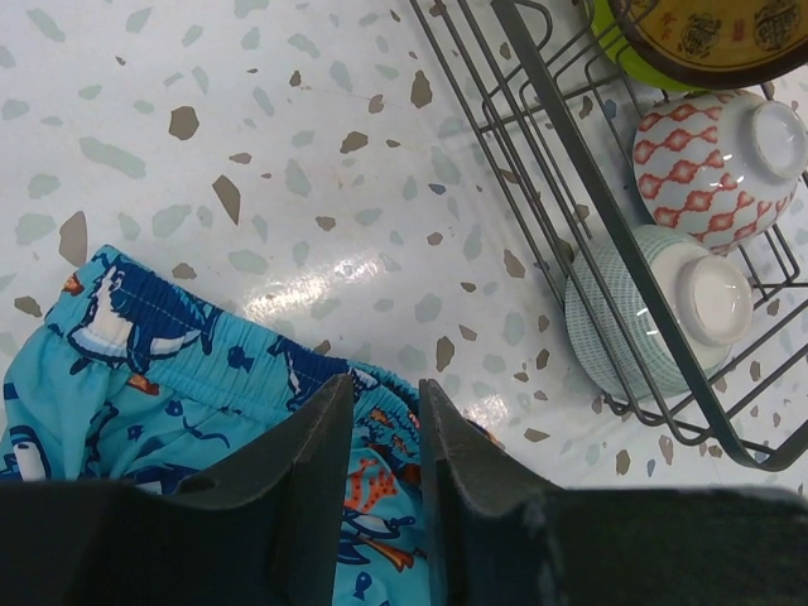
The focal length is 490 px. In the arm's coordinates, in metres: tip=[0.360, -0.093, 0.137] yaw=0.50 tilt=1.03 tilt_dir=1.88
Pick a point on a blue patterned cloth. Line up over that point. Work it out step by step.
Blue patterned cloth: pixel (142, 384)
Spot straight below the gripper: (323, 387)
Offset right in the picture ≈ -0.081 m
Offset up in the picture ≈ 0.001 m
Picture right, in the arm's axes = (cos(yaw), sin(yaw)) = (cos(0.50), sin(0.50)) = (0.878, 0.479)
Picture up, in the arm's axes = (-sin(yaw), cos(yaw)) = (-0.479, 0.878)
Move = offset right × picture right + offset up × picture up = -0.081 × (0.878, 0.479) + 0.001 × (-0.479, 0.878) = (-0.072, -0.038) m
New position = tip + move = (0.360, -0.093) + (-0.072, -0.038) = (0.288, -0.131) m
Distance to move = √((-0.072)² + (-0.038)²) = 0.081 m
Lined up already (within 0.02 m)? 0.081 ≥ 0.02, so no
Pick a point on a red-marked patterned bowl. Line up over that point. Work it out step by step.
Red-marked patterned bowl: pixel (720, 157)
Spot straight below the gripper: (323, 387)
Offset right in the picture ≈ 0.222 m
Offset up in the picture ≈ 0.136 m
Picture right, in the arm's axes = (cos(yaw), sin(yaw)) = (cos(0.50), sin(0.50)) = (0.878, 0.479)
Picture up, in the arm's axes = (-sin(yaw), cos(yaw)) = (-0.479, 0.878)
Move = offset right × picture right + offset up × picture up = 0.222 × (0.878, 0.479) + 0.136 × (-0.479, 0.878) = (0.130, 0.226) m
New position = tip + move = (0.360, -0.093) + (0.130, 0.226) = (0.490, 0.133) m
Distance to move = √(0.130² + 0.226²) = 0.261 m
Lined up already (within 0.02 m)? 0.261 ≥ 0.02, so no
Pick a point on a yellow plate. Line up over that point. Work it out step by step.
Yellow plate: pixel (635, 66)
Spot straight below the gripper: (323, 387)
Offset right in the picture ≈ 0.194 m
Offset up in the picture ≈ 0.209 m
Picture right, in the arm's axes = (cos(yaw), sin(yaw)) = (cos(0.50), sin(0.50)) = (0.878, 0.479)
Picture up, in the arm's axes = (-sin(yaw), cos(yaw)) = (-0.479, 0.878)
Move = offset right × picture right + offset up × picture up = 0.194 × (0.878, 0.479) + 0.209 × (-0.479, 0.878) = (0.070, 0.276) m
New position = tip + move = (0.360, -0.093) + (0.070, 0.276) = (0.430, 0.183) m
Distance to move = √(0.070² + 0.276²) = 0.285 m
Lined up already (within 0.02 m)? 0.285 ≥ 0.02, so no
